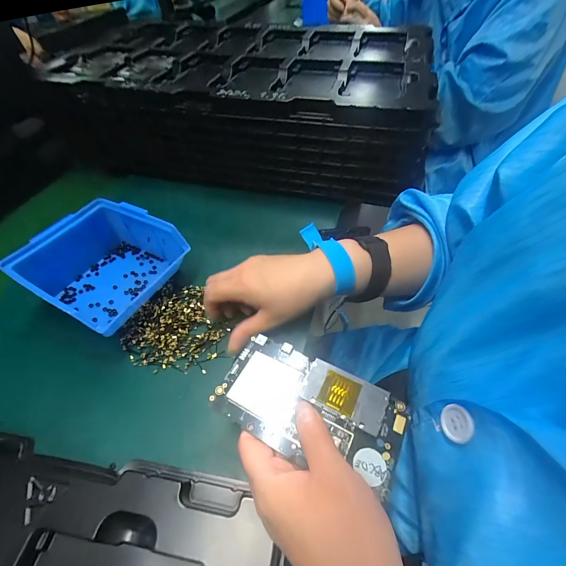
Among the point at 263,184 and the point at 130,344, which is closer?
the point at 130,344

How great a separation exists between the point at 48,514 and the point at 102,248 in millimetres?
262

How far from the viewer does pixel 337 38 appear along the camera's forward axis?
0.536m

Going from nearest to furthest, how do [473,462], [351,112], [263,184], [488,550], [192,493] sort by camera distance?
[488,550], [473,462], [192,493], [351,112], [263,184]

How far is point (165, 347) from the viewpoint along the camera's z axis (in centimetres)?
28.3

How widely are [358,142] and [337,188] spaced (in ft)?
0.226

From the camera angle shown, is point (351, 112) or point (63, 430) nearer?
point (63, 430)

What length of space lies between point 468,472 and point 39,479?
281 millimetres

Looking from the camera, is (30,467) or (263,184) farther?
(263,184)

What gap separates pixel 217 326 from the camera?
298 millimetres

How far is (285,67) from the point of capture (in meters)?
0.418

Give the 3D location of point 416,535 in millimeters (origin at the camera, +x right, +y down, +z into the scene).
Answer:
(100, 189, 215)

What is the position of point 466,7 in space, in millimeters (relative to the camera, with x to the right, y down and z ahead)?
(374, -561, 585)

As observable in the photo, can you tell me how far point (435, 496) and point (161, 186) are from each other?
0.494 meters

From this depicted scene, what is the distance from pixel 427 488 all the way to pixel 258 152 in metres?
0.386

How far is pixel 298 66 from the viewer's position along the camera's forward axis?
17.30 inches

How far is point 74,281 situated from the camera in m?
0.340

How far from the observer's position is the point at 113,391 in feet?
0.865

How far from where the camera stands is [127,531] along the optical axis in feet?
0.641

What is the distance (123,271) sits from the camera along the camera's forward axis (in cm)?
34.3

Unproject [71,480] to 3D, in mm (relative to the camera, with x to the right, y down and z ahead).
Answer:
(-153, 143, 207)

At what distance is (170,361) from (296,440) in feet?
0.489

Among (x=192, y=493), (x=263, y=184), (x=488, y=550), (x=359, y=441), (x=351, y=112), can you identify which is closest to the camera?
(x=488, y=550)
